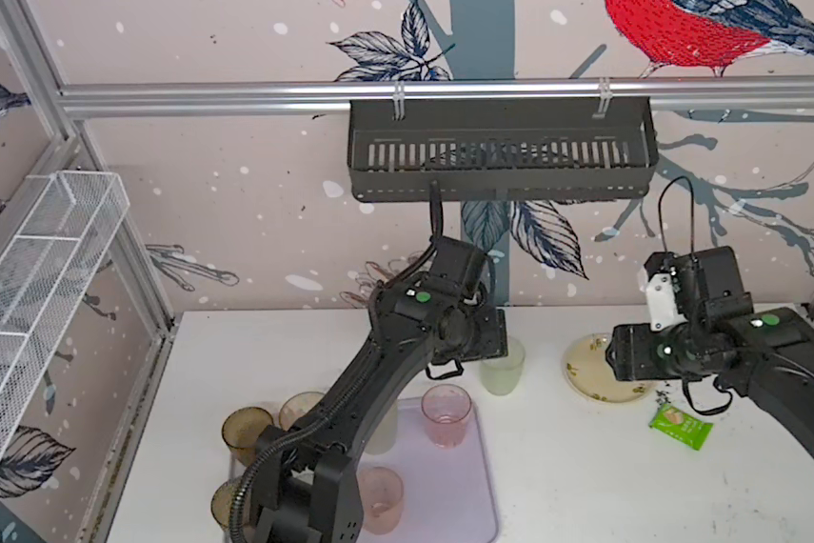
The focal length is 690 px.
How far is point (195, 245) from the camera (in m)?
1.160
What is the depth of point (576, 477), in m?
1.012
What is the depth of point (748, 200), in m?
1.105
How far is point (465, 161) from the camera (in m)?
1.064
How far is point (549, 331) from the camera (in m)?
1.230
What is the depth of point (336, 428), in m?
0.632
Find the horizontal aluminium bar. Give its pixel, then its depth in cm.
(740, 89), 92.9 cm
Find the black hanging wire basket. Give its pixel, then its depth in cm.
(400, 150), 95.2 cm
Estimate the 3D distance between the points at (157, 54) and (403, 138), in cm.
34.2
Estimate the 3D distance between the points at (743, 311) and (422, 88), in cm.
53.9
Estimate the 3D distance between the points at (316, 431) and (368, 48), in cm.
57.1
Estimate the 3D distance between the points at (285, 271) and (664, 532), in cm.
75.0
